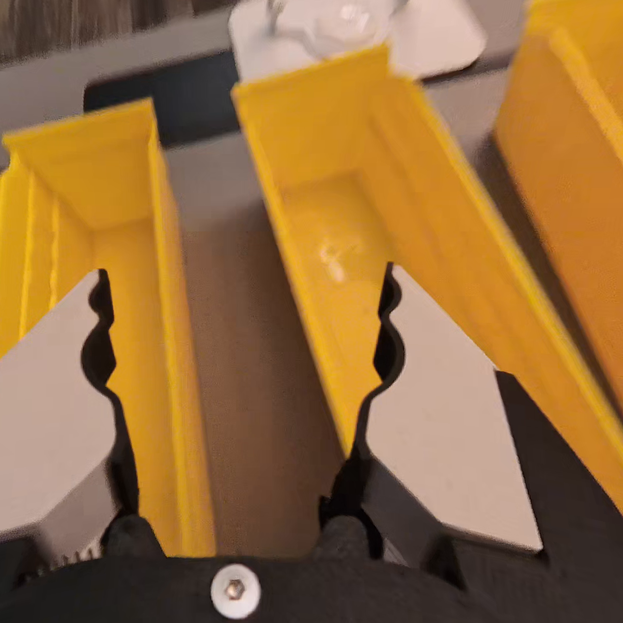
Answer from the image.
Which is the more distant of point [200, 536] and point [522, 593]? Depth comparison of point [200, 536] and point [522, 593]: the farther is point [200, 536].
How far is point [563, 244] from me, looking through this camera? In this image, the depth of point [563, 244] is roughly 31.0 cm.
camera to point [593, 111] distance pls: In camera coordinates, point [593, 111] has a depth of 25.6 cm.
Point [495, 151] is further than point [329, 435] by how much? Along the viewing axis, point [495, 151] lies beyond point [329, 435] by 8.8 cm.
